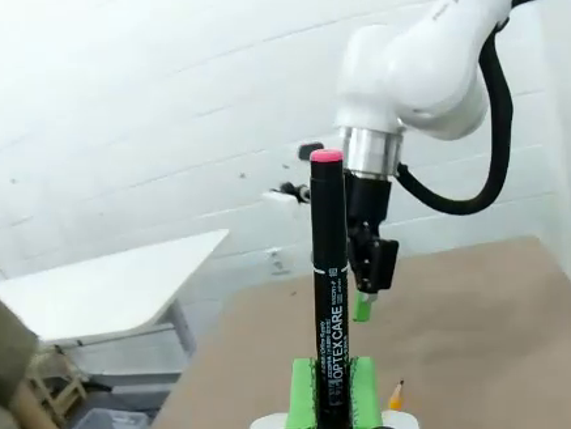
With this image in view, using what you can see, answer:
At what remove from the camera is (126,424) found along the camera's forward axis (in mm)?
1459

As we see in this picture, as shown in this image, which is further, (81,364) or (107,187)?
(81,364)

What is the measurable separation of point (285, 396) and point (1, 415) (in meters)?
0.363

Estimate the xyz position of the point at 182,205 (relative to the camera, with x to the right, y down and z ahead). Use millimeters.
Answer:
(-392, -36, 1774)

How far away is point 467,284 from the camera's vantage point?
2.136 ft

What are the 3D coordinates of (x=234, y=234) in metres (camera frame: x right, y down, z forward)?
(-0.191, 0.074, 1.768)

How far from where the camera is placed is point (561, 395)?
1.288 ft

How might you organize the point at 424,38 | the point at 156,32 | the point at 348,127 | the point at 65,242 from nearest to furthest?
the point at 424,38 → the point at 348,127 → the point at 156,32 → the point at 65,242

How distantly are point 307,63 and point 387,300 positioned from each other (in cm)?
105.6

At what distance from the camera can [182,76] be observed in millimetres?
1612

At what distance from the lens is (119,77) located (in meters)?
1.659

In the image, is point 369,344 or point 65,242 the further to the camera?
point 65,242

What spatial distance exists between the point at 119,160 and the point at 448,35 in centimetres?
159.5

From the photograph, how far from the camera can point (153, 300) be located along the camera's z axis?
915 millimetres

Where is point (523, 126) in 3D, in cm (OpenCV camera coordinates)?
(78.9, -31.0, 143.3)

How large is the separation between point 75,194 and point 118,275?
35.51 inches

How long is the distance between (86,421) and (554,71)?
80.89 inches

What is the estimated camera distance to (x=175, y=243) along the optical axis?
1240 millimetres

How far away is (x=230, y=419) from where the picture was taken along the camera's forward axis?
0.511 m

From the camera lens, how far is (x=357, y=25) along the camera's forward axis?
144.0 centimetres

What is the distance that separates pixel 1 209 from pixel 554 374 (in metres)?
2.281

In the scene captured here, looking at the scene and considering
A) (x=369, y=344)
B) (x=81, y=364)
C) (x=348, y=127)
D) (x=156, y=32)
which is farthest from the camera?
(x=81, y=364)

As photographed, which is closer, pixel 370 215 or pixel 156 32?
pixel 370 215
